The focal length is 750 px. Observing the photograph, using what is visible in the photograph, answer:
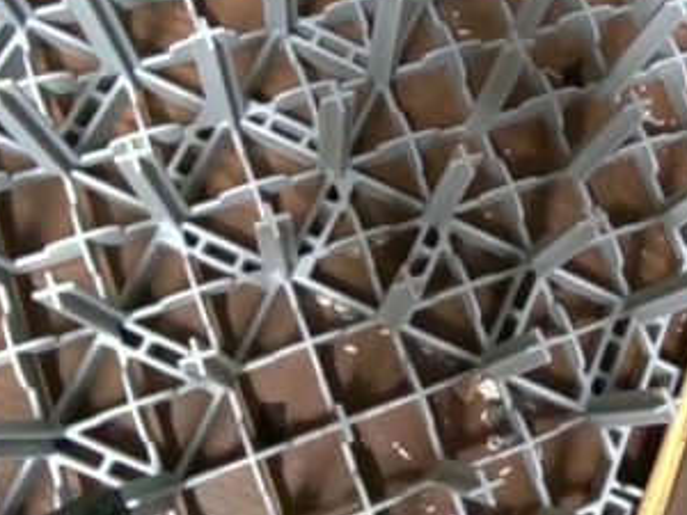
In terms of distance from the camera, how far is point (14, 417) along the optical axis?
335 millimetres

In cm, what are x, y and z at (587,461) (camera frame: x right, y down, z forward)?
(11.4, 9.5, 33.4)

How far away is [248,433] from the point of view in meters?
0.318

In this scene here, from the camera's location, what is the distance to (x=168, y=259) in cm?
34.8

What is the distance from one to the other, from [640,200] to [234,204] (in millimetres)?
200

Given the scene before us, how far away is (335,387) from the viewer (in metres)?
0.343

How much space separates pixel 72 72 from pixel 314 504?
0.225 m

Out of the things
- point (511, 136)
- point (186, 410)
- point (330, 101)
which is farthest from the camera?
point (511, 136)

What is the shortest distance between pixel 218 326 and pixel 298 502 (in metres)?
0.085

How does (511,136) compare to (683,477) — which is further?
(511,136)

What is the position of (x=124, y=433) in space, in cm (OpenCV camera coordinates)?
(-9.1, 7.5, 32.8)

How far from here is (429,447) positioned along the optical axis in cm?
33.4

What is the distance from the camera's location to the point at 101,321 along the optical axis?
1.054ft

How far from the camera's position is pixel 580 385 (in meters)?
0.333

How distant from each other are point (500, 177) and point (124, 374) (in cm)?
19.0

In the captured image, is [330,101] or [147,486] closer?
[330,101]

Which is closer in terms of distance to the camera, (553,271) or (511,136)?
(553,271)

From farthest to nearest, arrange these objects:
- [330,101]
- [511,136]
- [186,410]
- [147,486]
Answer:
1. [511,136]
2. [186,410]
3. [147,486]
4. [330,101]

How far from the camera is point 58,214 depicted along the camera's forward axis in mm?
354

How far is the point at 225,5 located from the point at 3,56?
0.102 m

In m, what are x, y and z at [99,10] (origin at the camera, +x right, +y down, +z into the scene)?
(-0.094, -0.097, 0.310)

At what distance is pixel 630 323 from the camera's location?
33.6 centimetres

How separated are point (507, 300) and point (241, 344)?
121mm
